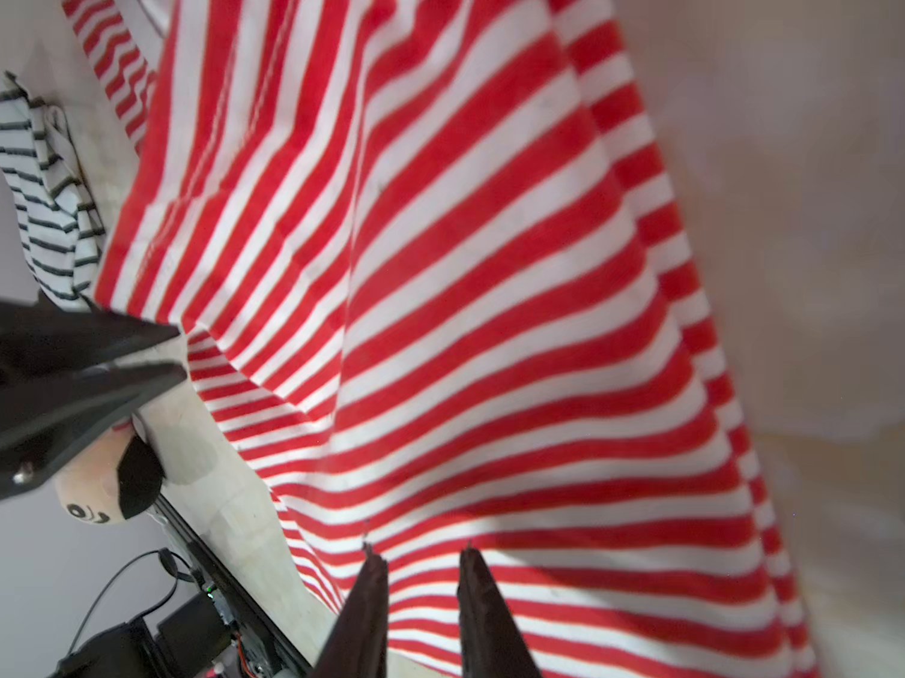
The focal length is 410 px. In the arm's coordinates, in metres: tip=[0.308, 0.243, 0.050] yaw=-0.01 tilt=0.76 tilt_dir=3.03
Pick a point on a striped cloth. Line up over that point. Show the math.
Striped cloth: at (451, 413)
Spot straight below the gripper: (463, 529)
Offset right in the image ≈ -0.004 m
Offset up in the image ≈ 0.032 m
Image right, in the arm's axes = (cos(yaw), sin(yaw)) = (cos(-0.01), sin(-0.01)) = (1.000, -0.010)
Image up, in the arm's axes = (-sin(yaw), cos(yaw)) = (0.010, 1.000)
Move = offset right · image right + offset up · image up = -0.004 · (1.000, -0.010) + 0.032 · (0.010, 1.000) = (-0.004, 0.032) m
Goal = tip + move = (0.308, 0.243) + (-0.004, 0.032) = (0.304, 0.275) m
Distance to move = √((-0.004)² + 0.032²) = 0.032 m
Already lined up (within 0.02 m)? 0.032 ≥ 0.02, so no
